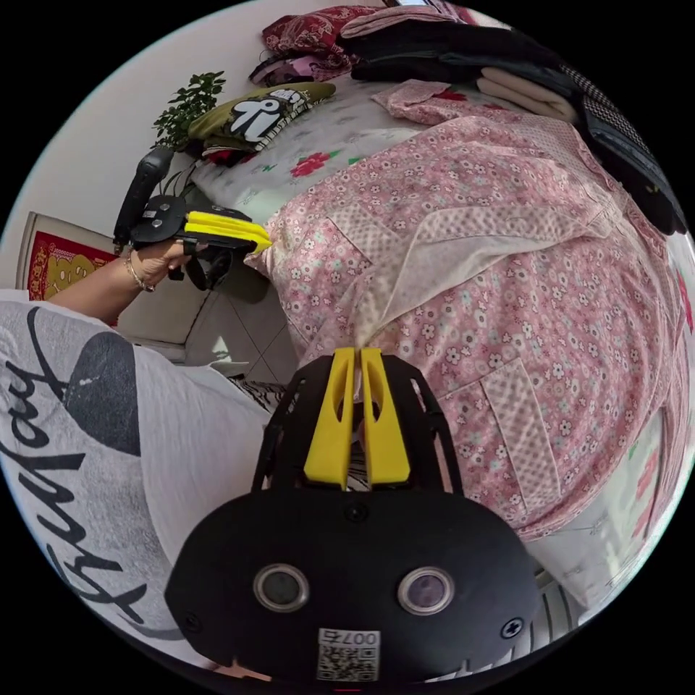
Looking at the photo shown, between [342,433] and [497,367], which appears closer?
[342,433]

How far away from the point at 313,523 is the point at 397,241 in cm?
20.5

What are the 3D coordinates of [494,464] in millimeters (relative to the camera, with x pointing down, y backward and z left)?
(93, -129, -122)

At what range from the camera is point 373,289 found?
16.2 centimetres

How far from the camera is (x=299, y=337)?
0.697ft

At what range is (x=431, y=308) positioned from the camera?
0.499ft

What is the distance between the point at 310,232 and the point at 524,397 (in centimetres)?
26.3

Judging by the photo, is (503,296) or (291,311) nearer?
(503,296)

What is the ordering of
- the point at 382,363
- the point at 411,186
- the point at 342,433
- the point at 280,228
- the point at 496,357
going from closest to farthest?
the point at 342,433 < the point at 382,363 < the point at 496,357 < the point at 411,186 < the point at 280,228

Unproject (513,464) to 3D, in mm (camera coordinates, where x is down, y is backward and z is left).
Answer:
(92, -120, -137)

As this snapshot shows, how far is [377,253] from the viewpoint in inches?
6.98

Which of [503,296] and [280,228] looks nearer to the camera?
[503,296]

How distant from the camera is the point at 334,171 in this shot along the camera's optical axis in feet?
0.75

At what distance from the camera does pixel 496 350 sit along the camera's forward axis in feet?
0.42

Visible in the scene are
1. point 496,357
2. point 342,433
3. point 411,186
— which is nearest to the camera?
point 342,433

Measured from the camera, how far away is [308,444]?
0.07 m

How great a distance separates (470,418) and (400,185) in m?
0.24

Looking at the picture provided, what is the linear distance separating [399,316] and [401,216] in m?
0.11

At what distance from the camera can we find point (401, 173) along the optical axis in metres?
0.18

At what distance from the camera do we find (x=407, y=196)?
174mm

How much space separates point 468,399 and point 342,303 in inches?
5.36

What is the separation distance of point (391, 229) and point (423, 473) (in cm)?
20.1

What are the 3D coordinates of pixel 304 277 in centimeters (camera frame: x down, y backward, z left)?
(-8.1, -20.5, 4.8)
